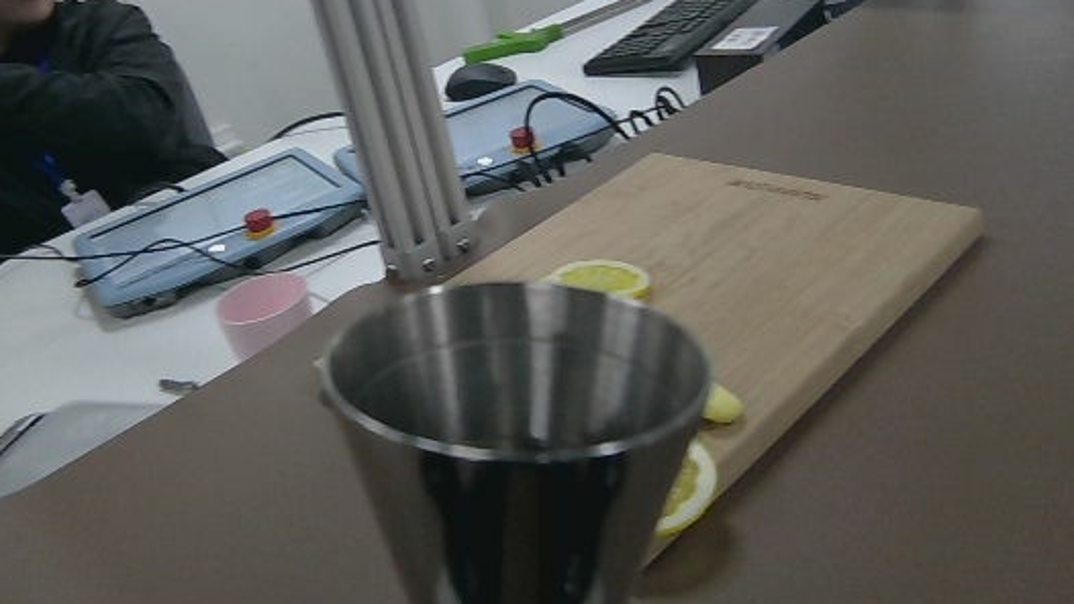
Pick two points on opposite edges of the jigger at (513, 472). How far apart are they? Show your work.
True span ≈ 3.6 cm
Edges: (358, 472), (676, 472)
Span in pixels = 676 - 358 = 318 px
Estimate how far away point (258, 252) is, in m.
0.97
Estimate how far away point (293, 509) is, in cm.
47.0
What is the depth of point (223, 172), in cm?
123.1
